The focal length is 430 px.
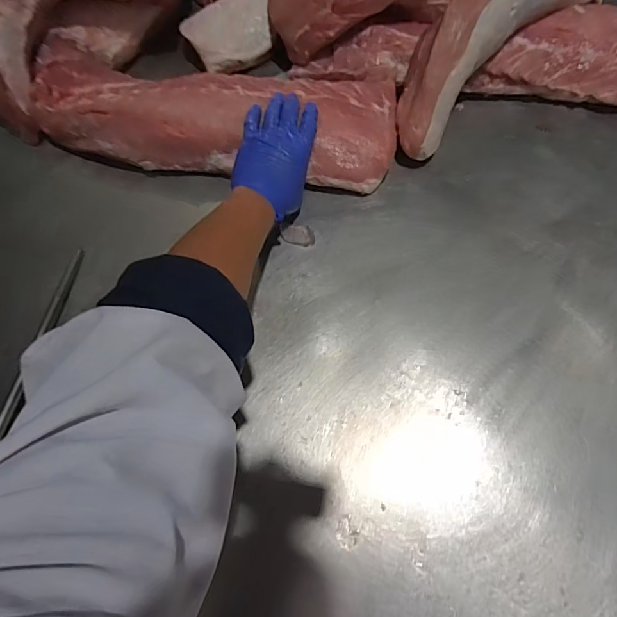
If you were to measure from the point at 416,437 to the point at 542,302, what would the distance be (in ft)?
0.747

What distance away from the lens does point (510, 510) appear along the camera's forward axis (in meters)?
0.443

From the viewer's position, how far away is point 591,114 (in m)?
0.609

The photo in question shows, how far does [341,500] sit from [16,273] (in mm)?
536

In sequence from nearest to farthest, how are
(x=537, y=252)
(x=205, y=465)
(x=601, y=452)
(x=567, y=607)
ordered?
(x=205, y=465)
(x=567, y=607)
(x=601, y=452)
(x=537, y=252)

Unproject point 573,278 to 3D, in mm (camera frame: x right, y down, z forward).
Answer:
(331, -37, 525)

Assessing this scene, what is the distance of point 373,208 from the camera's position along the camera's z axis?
1.903ft

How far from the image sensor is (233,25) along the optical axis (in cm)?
65.2

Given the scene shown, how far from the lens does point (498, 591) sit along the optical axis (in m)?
0.421

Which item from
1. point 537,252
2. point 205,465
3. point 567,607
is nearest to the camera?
point 205,465

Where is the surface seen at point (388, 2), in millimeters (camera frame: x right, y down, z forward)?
(105, -397, 567)

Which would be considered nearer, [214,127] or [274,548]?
[274,548]

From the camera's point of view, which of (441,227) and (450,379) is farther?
(441,227)

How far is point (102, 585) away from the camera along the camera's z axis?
18.2 centimetres

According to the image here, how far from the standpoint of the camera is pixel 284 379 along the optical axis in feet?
1.684

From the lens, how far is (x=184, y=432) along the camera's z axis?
0.250 metres

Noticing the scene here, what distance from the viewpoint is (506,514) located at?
44.2 centimetres

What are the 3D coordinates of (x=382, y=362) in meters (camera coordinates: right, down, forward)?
(0.090, 0.065, 0.512)

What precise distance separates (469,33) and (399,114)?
4.61 inches

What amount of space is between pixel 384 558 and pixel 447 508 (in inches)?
3.31

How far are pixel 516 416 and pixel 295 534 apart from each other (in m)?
0.278

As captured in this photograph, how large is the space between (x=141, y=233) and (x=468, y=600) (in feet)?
1.998

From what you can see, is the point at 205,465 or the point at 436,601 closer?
the point at 205,465
